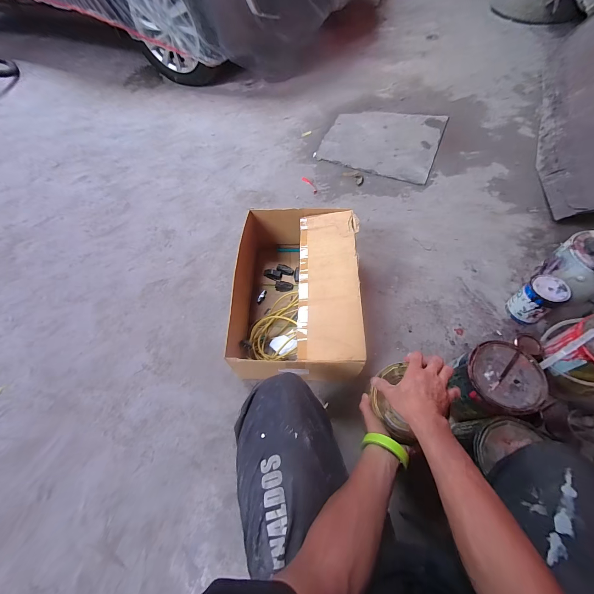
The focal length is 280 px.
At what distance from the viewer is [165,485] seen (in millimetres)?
691

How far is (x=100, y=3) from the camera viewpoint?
3.873ft

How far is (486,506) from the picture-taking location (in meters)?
0.322

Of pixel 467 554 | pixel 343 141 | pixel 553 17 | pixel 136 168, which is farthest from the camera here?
pixel 553 17

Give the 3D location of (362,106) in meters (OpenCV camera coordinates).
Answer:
(0.338, -0.991, 1.431)

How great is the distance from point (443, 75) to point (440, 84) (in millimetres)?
80

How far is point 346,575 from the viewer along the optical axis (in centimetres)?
31.4

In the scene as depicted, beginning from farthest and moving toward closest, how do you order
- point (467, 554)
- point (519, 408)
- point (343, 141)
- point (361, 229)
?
point (343, 141), point (361, 229), point (519, 408), point (467, 554)

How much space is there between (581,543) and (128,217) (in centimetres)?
143.3

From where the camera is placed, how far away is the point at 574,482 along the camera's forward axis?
38.4 cm

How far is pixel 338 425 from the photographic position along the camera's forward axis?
2.532 ft

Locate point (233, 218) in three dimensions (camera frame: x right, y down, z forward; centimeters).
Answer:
(-26.1, -31.9, 112.2)

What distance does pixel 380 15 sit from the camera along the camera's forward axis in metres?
1.847

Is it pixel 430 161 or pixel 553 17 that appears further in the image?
pixel 553 17

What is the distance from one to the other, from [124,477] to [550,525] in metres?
0.852

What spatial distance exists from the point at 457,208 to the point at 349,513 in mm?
1140

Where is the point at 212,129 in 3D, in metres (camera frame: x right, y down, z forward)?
(-0.414, -0.819, 1.349)

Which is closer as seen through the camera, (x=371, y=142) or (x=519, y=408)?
(x=519, y=408)

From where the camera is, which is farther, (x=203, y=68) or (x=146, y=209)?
(x=203, y=68)

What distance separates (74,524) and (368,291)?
0.998 m

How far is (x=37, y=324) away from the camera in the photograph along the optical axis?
2.941 ft

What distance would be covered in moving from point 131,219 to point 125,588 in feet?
3.641

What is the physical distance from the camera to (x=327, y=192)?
1.192m
